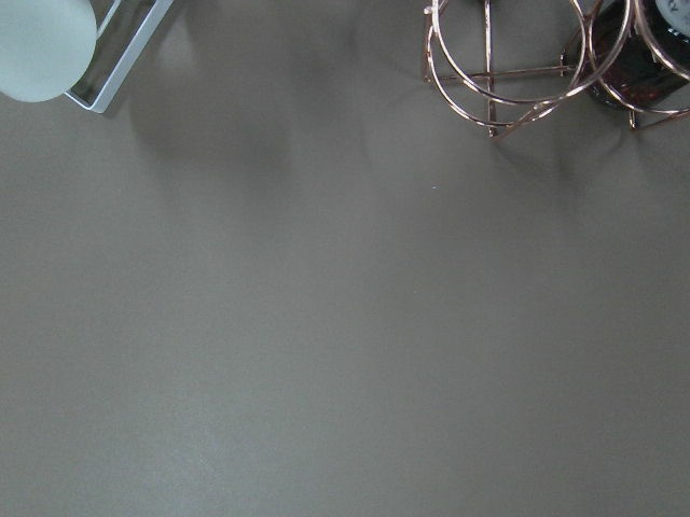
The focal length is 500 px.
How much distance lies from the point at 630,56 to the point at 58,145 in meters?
0.39

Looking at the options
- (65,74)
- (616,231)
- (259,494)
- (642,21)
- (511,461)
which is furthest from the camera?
(259,494)

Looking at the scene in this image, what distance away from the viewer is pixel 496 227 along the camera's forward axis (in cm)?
35.1

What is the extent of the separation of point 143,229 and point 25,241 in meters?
0.10

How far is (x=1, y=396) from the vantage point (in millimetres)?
410

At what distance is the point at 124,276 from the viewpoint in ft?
1.27

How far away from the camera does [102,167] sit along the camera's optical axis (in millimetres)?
381

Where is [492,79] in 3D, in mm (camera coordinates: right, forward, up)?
(99, 340, 124)

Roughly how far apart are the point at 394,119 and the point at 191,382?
0.821 feet

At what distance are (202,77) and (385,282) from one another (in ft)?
0.66

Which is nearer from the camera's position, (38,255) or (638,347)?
(638,347)

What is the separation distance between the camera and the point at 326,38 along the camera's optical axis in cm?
35.2

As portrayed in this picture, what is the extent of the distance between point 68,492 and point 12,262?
0.635ft

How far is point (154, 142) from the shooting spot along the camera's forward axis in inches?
14.72

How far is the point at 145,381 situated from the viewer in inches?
15.49

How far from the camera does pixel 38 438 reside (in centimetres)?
40.9

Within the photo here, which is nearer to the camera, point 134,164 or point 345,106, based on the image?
point 345,106

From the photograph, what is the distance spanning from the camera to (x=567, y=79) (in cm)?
33.6

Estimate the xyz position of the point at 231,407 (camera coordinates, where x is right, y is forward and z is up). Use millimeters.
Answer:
(-88, 387, -113)

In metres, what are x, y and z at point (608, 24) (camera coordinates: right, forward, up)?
(0.149, 0.282, 0.134)

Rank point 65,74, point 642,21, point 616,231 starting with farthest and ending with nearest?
point 616,231
point 65,74
point 642,21

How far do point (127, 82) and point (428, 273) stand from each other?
10.35 inches

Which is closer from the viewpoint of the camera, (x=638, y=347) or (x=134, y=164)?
(x=638, y=347)
